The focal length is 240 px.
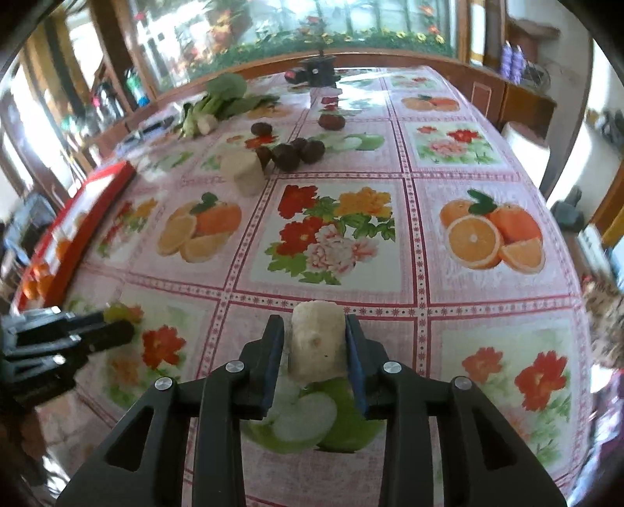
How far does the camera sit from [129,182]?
0.942 feet

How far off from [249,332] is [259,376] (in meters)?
0.063

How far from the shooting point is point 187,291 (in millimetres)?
158

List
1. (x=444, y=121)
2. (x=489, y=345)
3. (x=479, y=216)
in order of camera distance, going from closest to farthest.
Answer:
(x=489, y=345)
(x=479, y=216)
(x=444, y=121)

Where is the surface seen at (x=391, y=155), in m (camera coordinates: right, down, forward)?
(0.079, -0.102, 0.207)

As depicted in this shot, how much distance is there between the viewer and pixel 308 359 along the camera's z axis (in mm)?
97

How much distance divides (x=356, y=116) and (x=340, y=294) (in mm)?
251

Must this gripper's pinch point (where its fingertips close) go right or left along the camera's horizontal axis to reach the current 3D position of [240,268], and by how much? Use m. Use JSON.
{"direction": "left", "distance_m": 0.049}

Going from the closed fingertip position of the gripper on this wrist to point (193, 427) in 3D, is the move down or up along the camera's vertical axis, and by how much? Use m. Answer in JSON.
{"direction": "down", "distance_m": 0.057}

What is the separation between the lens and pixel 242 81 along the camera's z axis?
36.1cm

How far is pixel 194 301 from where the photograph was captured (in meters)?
0.153

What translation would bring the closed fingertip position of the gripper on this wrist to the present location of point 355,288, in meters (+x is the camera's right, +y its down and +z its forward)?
(0.026, -0.020, 0.011)

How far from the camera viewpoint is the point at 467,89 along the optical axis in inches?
31.71

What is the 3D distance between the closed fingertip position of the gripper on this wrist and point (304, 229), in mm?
74

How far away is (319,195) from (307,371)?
0.138 m

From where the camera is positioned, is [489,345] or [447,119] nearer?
[489,345]

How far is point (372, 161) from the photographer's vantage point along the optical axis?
20.6 cm

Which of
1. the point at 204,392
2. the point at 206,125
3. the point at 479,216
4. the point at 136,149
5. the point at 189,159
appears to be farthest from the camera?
the point at 136,149

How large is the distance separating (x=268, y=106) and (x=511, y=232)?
0.387 meters

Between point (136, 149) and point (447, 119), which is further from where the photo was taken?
point (136, 149)

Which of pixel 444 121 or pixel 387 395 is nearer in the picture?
pixel 387 395

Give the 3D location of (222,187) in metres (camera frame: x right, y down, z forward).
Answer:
(-0.087, -0.072, 0.220)

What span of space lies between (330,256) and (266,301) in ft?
0.164

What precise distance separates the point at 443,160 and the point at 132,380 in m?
0.318

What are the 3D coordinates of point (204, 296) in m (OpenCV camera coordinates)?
(-0.073, 0.025, 0.154)

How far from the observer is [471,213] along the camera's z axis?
5.80 inches

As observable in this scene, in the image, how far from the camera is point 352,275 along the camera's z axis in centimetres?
14.5
